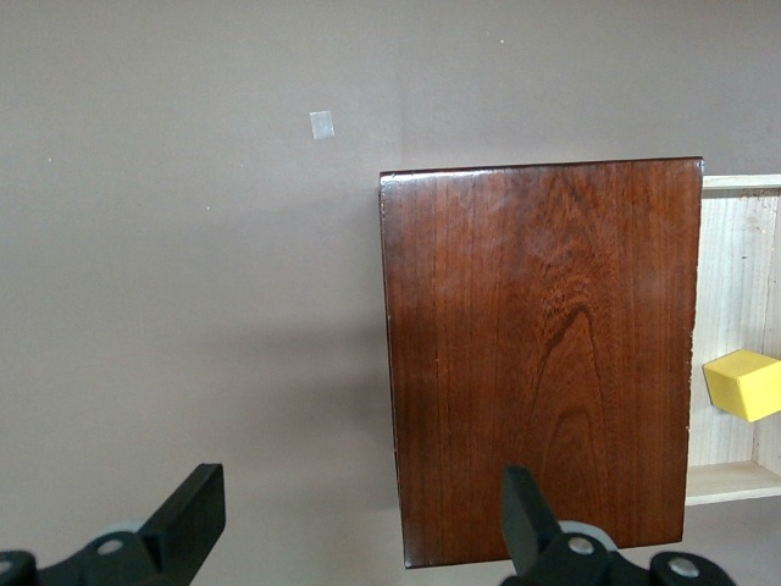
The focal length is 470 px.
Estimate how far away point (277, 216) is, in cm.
56.5
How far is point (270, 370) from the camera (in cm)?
59.5
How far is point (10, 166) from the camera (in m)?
0.539
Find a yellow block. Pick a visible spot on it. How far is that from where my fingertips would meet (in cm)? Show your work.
Where the fingertips would meet: pixel (364, 477), depth ≈ 16.4 cm
Yellow block: pixel (745, 379), depth ≈ 45.9 cm
Ahead = object depth − fingertip depth = 45.9 − 16.4 = 29.5 cm
Right of the fingertips ≈ 35.4 cm
Down from the fingertips ≈ 1.7 cm
Straight-line distance = √(ahead² + right² + down²) = √(29.5² + 35.4² + 1.7²) = 46.1 cm
